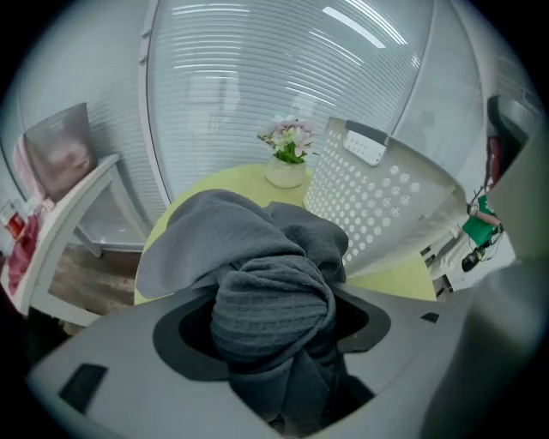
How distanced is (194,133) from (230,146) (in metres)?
0.146

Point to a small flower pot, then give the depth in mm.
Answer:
[286, 167], 331 mm

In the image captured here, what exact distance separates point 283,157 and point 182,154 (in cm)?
41.4

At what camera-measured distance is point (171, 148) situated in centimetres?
38.7

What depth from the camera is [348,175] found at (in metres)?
0.180

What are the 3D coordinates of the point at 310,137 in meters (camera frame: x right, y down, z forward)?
(0.086, -0.203, 0.278)

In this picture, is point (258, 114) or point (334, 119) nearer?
point (334, 119)

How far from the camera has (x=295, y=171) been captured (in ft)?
1.143

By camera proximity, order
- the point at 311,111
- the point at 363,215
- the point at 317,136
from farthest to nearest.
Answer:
the point at 317,136 → the point at 311,111 → the point at 363,215

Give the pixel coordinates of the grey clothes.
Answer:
(257, 249)

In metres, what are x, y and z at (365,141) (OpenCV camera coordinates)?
(0.120, -0.106, 0.134)

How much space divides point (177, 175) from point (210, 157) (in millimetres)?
179

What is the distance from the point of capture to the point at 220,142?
432 millimetres

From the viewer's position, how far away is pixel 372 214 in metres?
0.144

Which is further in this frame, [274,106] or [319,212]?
[274,106]

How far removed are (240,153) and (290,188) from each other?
0.899 ft

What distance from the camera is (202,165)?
47.6 centimetres

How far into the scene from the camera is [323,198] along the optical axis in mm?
248

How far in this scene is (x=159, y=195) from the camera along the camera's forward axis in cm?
50.6
